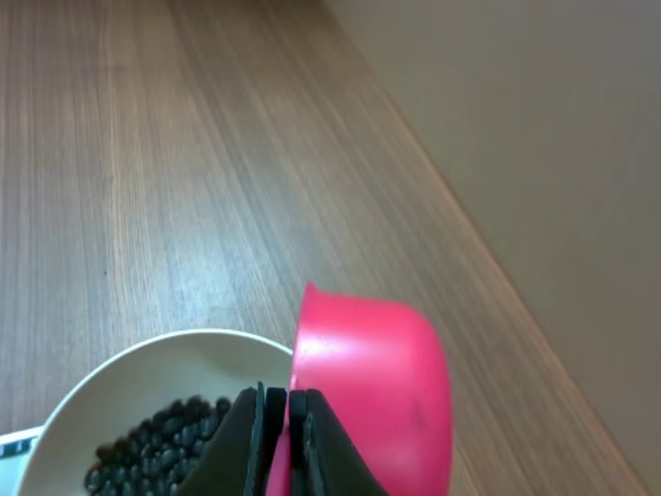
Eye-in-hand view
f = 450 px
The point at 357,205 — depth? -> Around 487 mm.
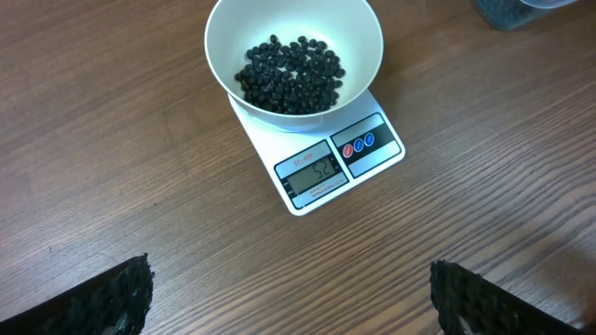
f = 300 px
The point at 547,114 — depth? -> Around 388 mm.
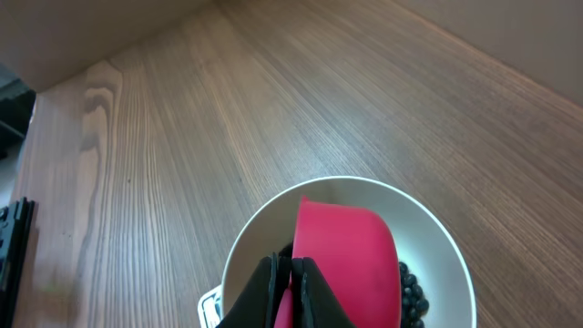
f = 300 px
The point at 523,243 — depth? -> Around 268 mm.
